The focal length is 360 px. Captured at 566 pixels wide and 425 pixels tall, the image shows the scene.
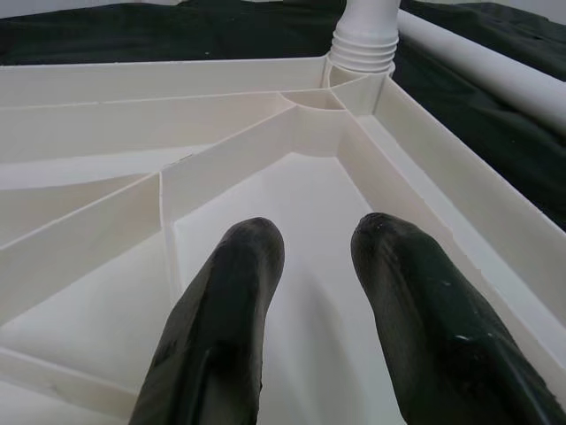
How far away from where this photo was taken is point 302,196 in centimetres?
19.0

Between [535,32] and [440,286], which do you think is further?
[535,32]

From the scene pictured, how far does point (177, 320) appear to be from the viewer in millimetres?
64

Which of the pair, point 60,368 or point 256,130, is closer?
point 60,368

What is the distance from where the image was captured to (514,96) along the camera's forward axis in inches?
12.36

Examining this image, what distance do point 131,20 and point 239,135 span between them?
28.7 cm

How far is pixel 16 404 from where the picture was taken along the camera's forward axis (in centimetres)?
10.8

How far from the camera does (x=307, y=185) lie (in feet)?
0.65

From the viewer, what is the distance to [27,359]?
0.11m

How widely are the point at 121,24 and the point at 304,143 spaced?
28.4 centimetres

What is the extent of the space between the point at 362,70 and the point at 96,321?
21.4 cm

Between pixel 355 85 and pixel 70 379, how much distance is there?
0.22 meters

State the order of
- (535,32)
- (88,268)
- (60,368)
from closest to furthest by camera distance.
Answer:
(60,368)
(88,268)
(535,32)

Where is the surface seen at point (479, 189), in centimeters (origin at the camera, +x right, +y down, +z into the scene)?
(10.0, -1.1, 18.6)

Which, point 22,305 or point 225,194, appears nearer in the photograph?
point 22,305

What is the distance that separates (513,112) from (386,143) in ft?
0.48

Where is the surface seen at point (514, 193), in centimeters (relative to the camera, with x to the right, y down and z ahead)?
(10.8, -0.8, 17.0)

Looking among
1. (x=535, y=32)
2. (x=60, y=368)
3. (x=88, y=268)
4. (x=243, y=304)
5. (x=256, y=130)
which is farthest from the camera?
(x=535, y=32)

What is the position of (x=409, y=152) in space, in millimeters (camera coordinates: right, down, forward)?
(79, -37, 232)

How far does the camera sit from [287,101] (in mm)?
211

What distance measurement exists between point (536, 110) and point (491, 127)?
55mm

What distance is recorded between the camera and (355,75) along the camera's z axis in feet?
0.81

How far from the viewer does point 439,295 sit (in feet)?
0.20
